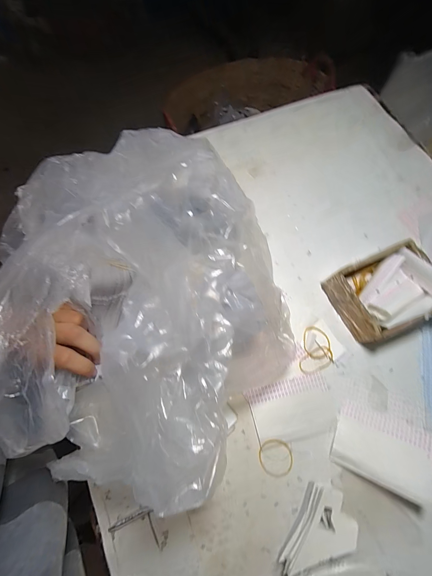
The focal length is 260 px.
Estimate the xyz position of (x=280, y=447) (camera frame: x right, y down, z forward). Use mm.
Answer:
(84, 205, 342)

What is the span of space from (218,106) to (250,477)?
140.4 cm

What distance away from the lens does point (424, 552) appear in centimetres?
30.7

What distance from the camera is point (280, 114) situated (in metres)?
0.513

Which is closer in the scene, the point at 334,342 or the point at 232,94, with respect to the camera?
the point at 334,342

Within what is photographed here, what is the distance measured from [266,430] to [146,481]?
0.213 metres

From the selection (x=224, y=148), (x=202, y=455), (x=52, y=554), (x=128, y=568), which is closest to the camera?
(x=202, y=455)

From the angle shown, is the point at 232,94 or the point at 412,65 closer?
the point at 412,65

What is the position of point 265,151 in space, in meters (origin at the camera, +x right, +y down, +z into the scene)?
(0.089, -0.245, 0.476)

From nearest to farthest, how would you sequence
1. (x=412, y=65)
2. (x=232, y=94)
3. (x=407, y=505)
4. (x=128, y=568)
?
(x=128, y=568)
(x=407, y=505)
(x=412, y=65)
(x=232, y=94)

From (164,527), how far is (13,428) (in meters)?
0.228

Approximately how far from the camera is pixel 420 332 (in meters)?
0.392

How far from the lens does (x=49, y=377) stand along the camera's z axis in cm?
19.0

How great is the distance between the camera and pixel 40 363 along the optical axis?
7.44 inches

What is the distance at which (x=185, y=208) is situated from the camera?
11.25 inches

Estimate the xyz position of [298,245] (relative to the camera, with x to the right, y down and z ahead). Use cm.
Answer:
(13.6, -6.9, 43.4)

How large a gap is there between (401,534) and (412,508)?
0.033 metres

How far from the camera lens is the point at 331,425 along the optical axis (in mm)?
347

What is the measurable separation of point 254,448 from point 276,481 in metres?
0.045

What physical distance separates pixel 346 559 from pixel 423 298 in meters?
0.317

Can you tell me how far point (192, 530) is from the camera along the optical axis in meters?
0.313

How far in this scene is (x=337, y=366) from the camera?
37.5cm

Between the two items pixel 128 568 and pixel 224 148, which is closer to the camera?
pixel 128 568
